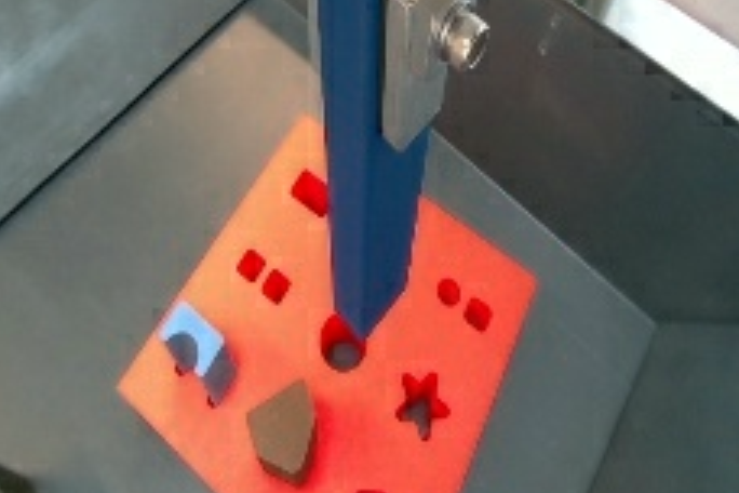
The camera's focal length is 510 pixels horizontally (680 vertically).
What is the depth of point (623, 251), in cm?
43.5
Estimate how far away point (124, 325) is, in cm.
43.3
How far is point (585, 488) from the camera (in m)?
0.386
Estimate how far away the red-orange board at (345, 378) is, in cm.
35.1
